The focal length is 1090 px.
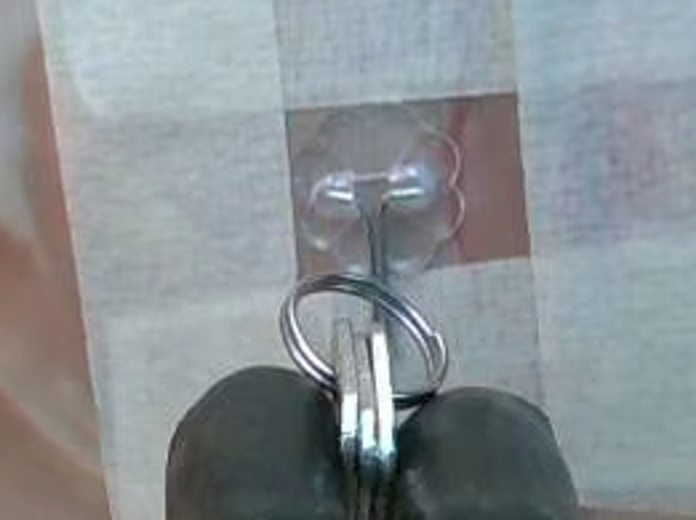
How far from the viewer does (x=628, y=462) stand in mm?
140

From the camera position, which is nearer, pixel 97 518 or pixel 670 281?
pixel 670 281

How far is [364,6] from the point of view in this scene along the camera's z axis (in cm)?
13.6

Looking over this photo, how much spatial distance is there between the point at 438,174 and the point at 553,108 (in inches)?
0.61

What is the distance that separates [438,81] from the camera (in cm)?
13.6

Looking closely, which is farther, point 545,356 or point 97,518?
point 97,518

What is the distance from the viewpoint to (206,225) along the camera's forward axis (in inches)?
5.72

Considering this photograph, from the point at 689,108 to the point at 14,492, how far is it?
0.110 meters

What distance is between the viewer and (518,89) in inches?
5.28

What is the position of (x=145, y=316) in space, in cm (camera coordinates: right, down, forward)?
(-2.9, 0.8, 15.0)

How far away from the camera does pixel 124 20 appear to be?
14.3 centimetres

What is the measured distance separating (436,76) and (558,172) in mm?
19

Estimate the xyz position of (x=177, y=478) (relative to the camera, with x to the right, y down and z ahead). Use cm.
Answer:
(-1.4, 1.8, 8.7)

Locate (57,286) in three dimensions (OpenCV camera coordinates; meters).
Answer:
(-0.042, 0.004, 0.153)

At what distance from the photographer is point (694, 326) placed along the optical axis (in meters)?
0.135

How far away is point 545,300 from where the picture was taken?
13.8 centimetres

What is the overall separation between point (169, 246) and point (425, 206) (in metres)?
0.035

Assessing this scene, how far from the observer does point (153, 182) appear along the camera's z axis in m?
0.146

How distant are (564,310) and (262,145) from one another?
0.143 ft
